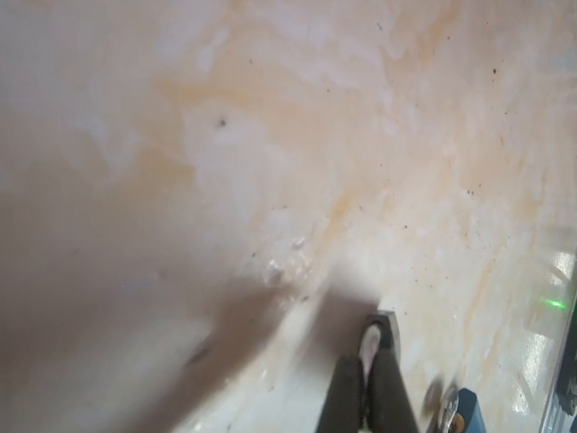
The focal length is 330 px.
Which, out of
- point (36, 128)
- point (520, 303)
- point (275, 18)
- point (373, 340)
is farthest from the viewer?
point (520, 303)

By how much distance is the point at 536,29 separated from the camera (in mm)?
199

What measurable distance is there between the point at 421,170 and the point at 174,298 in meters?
0.105

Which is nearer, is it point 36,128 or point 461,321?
point 36,128

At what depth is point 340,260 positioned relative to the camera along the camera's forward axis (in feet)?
0.388

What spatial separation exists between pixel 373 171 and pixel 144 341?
0.274ft

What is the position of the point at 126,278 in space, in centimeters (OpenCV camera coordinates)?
(-3.4, 1.2, 8.4)

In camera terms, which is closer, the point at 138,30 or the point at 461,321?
the point at 138,30

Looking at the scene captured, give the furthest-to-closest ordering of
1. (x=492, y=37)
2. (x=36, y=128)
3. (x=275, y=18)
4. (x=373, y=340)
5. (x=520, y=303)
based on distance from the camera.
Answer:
(x=520, y=303), (x=492, y=37), (x=373, y=340), (x=275, y=18), (x=36, y=128)

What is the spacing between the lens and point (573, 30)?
0.249 metres

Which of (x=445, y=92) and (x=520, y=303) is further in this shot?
(x=520, y=303)

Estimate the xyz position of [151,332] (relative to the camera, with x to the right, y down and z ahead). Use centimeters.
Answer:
(-3.0, 2.4, 8.9)

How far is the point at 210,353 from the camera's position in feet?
0.321

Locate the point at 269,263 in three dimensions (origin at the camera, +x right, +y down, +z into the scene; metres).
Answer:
(-0.004, 0.012, 0.103)

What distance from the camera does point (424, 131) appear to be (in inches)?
5.38

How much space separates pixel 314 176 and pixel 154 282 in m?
0.050

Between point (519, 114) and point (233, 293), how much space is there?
0.214m

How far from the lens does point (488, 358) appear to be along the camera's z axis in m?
0.206

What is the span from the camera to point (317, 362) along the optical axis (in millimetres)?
120

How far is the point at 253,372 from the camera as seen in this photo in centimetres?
10.6

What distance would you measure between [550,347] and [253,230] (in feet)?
1.176

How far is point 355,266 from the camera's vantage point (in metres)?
0.123
